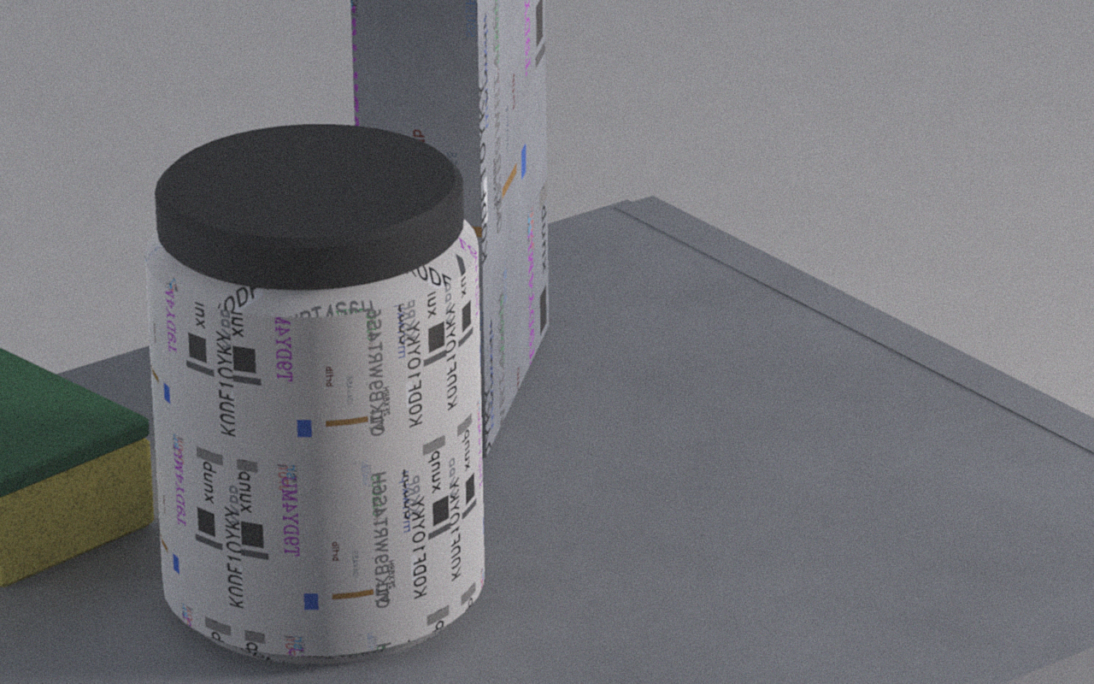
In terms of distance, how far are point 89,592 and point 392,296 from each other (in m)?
0.145

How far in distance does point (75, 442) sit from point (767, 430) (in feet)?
0.703

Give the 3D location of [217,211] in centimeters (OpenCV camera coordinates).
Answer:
(-8.6, -3.4, 112.9)

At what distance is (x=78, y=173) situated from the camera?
2259 mm

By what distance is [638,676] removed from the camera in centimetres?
115.8

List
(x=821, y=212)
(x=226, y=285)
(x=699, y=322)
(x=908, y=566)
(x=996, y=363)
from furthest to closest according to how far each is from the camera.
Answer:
(x=821, y=212), (x=996, y=363), (x=699, y=322), (x=908, y=566), (x=226, y=285)

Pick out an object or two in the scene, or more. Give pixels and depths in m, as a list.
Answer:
- jar (316, 392): 1.125 m

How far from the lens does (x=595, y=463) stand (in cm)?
127.4

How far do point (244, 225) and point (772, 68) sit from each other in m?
1.286

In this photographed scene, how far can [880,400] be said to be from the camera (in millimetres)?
1311

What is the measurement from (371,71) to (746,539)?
0.561 ft

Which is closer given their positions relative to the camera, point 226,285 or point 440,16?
point 226,285

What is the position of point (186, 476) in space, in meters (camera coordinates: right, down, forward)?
(-0.096, 0.036, 1.153)

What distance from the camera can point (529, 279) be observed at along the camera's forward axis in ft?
4.342

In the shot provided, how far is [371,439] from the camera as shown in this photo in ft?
3.722

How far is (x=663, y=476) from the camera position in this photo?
1.266 metres

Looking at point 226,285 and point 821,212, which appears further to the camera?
point 821,212

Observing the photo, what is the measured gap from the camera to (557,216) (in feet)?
7.221
